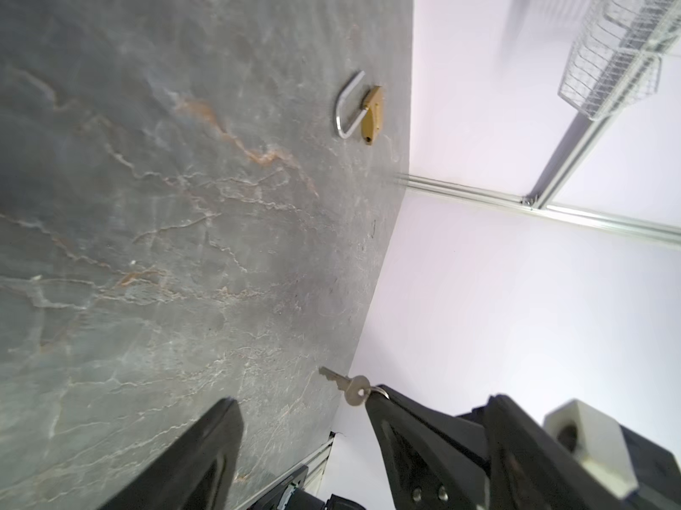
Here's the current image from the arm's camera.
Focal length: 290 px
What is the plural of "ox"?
It's "oxen"

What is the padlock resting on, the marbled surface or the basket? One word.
Surface

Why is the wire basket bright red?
The wire basket isn't red; it's white or silvery.

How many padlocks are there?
Just one padlock

Which of the brass padlock at 372,117 and the surface at 275,309 is the camera farther from? Tell me briefly.
Farther: the brass padlock at 372,117

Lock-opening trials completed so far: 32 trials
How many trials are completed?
So far, 32 trials have been completed.

